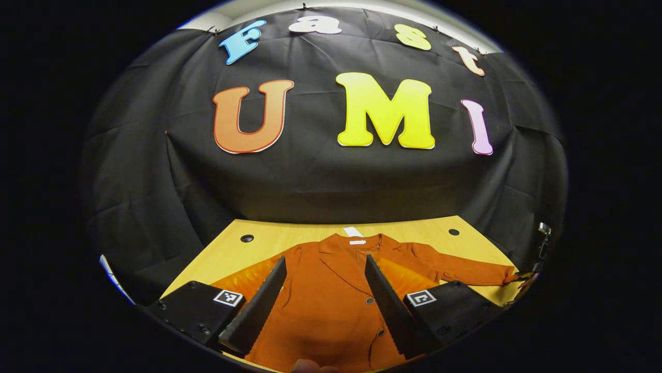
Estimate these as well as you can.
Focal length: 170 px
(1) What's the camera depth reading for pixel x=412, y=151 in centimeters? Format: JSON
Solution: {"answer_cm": 53.8}
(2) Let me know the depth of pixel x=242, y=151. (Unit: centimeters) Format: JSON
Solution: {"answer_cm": 55.1}
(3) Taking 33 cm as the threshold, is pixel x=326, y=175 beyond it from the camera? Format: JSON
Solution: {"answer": true}
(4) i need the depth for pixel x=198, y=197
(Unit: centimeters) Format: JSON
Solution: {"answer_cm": 60.4}
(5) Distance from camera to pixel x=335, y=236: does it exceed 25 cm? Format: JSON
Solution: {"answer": true}
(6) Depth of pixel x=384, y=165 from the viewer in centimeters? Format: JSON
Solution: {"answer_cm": 55.2}
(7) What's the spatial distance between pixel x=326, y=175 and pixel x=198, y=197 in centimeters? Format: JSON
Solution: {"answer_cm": 62.6}
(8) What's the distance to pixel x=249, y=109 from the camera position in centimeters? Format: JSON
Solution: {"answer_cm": 51.0}
